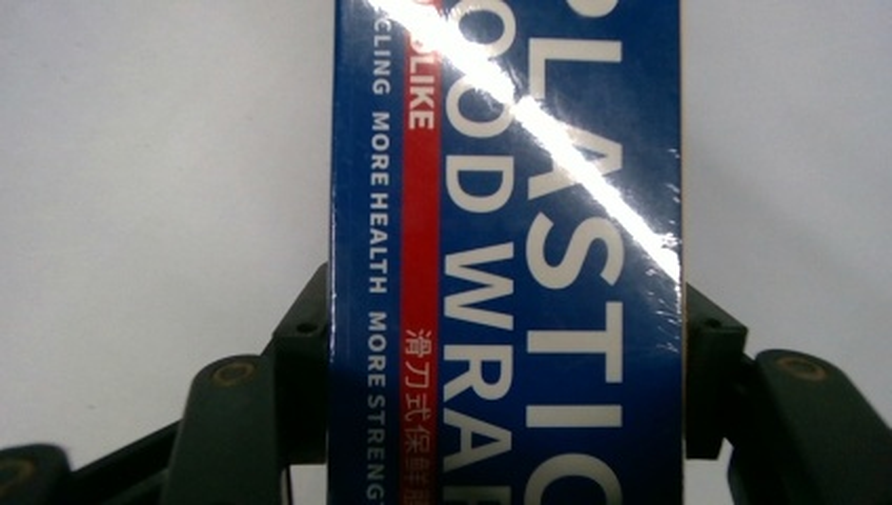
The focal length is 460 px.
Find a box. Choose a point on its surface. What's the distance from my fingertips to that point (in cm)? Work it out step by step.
Where the fingertips would meet: at (481, 279), depth ≈ 11.2 cm
Box: at (505, 369), depth ≈ 5.7 cm
Ahead = object depth − fingertip depth = 5.7 − 11.2 = -5.5 cm
Right of the fingertips ≈ -0.1 cm
Down from the fingertips ≈ 0.8 cm
Distance = √(ahead² + right² + down²) = √((-5.5)² + (-0.1)² + 0.8²) = 5.6 cm
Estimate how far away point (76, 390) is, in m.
0.136
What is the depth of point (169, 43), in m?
0.137
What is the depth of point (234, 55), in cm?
13.8
